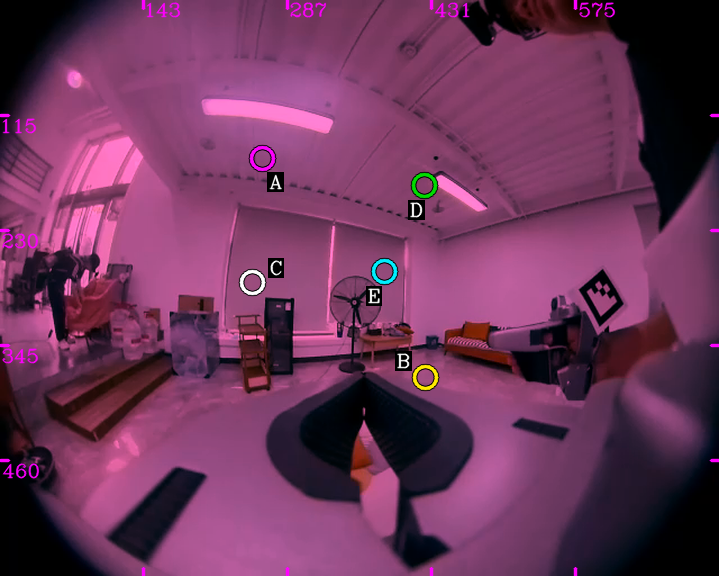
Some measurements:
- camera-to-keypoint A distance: 1.77m
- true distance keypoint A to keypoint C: 1.88m
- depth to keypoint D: 2.33m
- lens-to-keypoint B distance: 2.18m
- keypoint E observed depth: 3.59m
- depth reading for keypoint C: 2.50m
